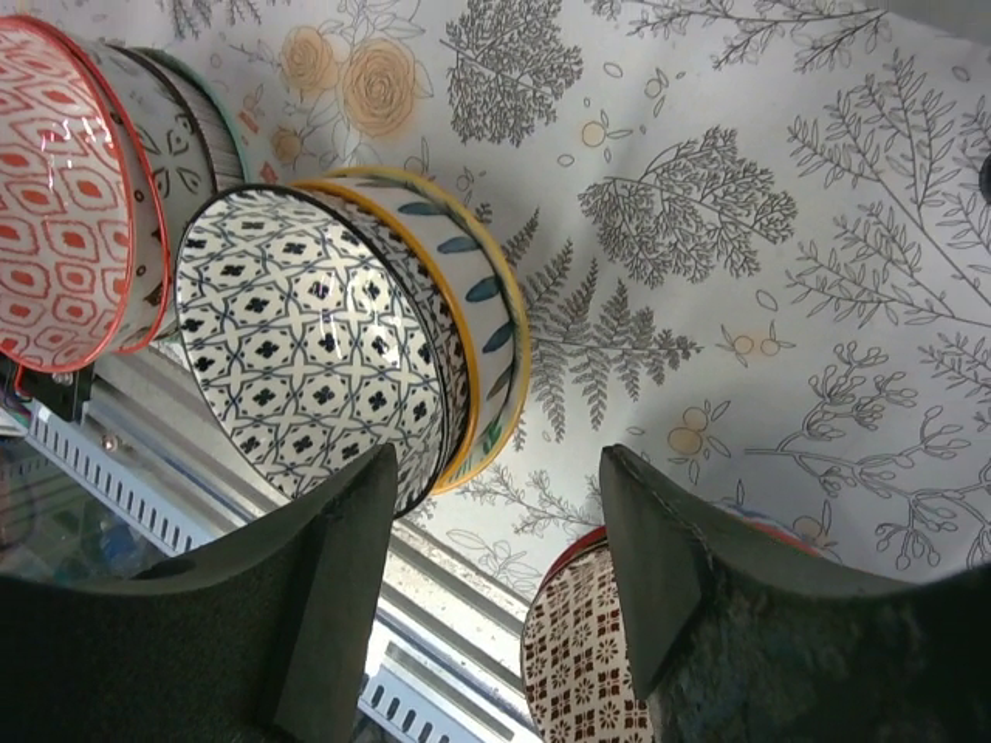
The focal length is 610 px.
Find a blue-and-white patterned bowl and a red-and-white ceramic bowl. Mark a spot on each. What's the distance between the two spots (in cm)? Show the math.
Blue-and-white patterned bowl: at (307, 347), depth ≈ 24.3 cm
Red-and-white ceramic bowl: at (67, 215), depth ≈ 25.9 cm
Offset across the image ≈ 12.4 cm
Depth offset = 25.9 − 24.3 = 1.6 cm
Distance = √(offset across the image² + depth offset²) = √(12.4² + 1.6²) = 12.5 cm
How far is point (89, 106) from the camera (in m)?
0.236
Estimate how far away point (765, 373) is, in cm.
21.9
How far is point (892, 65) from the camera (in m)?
0.184
